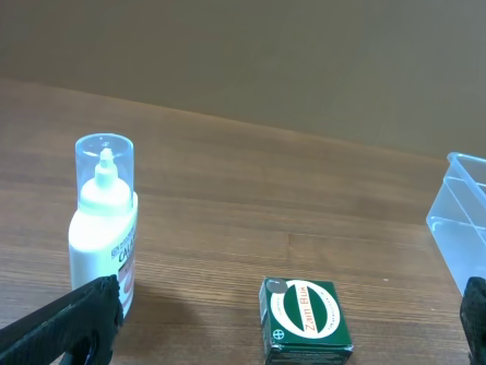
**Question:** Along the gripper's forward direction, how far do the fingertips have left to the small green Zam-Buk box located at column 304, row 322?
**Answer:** 0.112 metres in the pointing direction.

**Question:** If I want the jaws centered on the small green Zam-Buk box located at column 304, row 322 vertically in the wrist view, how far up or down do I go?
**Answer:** Should be 0.143 metres down.

